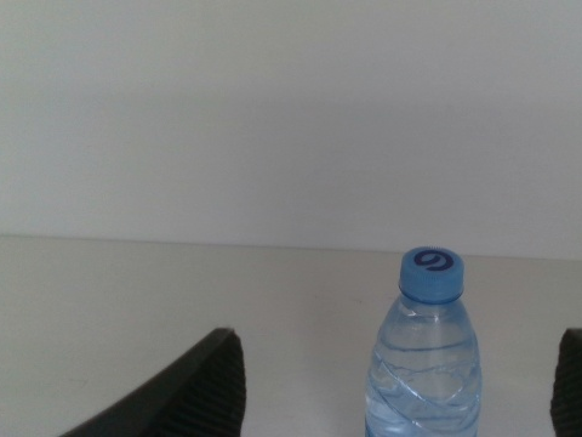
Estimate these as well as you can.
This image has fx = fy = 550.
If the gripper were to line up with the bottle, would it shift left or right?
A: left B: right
B

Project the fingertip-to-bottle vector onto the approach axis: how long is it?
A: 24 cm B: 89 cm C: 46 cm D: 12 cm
D

